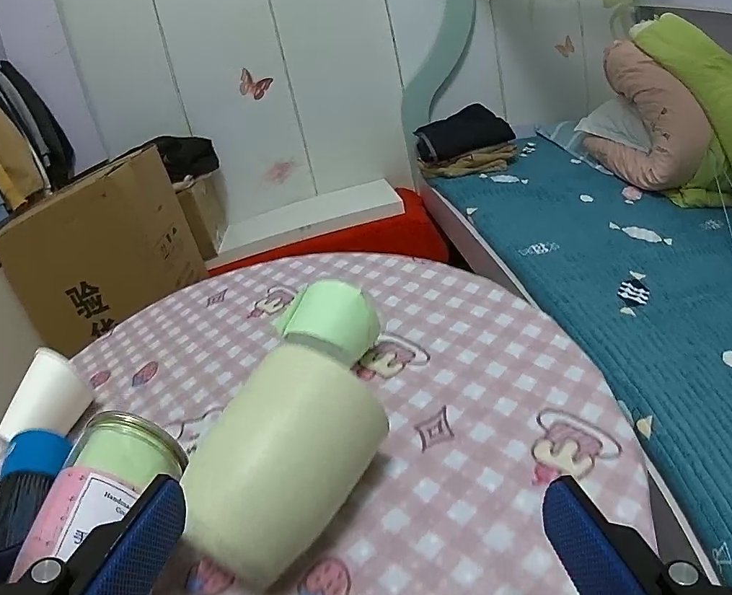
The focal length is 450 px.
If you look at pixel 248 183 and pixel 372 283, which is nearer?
pixel 372 283

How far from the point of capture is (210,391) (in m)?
0.33

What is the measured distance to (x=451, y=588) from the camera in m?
0.17

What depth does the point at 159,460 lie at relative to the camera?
0.637ft

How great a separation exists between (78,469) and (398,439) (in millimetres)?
175

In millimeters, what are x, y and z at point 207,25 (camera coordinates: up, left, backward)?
(976, 542, -1284)

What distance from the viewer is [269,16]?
1.31 meters

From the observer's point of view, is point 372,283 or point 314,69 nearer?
point 372,283

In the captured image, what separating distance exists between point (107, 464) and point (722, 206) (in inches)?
56.38

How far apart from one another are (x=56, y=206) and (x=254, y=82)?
2.850ft

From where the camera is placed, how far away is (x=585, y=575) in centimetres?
7.6

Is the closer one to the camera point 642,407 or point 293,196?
point 642,407

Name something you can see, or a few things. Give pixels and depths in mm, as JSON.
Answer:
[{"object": "cream cup", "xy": [283, 470], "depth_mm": 170}, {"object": "small pale green cup", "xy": [333, 319], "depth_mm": 285}]

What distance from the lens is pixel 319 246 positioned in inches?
54.31

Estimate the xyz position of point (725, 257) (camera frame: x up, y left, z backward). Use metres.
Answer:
(0.125, -0.825, -0.779)

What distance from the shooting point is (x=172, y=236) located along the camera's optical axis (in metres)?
1.09

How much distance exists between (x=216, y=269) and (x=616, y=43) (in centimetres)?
153.4

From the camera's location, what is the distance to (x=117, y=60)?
1.26 meters
